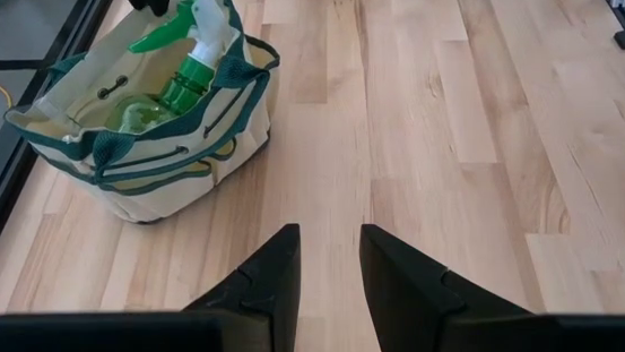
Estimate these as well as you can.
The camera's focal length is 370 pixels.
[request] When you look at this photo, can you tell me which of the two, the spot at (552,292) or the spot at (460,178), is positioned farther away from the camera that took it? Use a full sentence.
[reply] Of the spot at (552,292) and the spot at (460,178), the one farther from the camera is the spot at (460,178).
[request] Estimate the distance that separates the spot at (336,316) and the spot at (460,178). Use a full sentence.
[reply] The spot at (460,178) lies at a distance from the spot at (336,316) of about 189 millimeters.
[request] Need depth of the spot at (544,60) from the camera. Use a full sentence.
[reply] Looking through the camera, the spot at (544,60) is about 460 millimeters away.
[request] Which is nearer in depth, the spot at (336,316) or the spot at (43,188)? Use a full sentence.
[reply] In this photo, of the spot at (336,316) and the spot at (43,188), the one closer to the camera is the spot at (336,316).
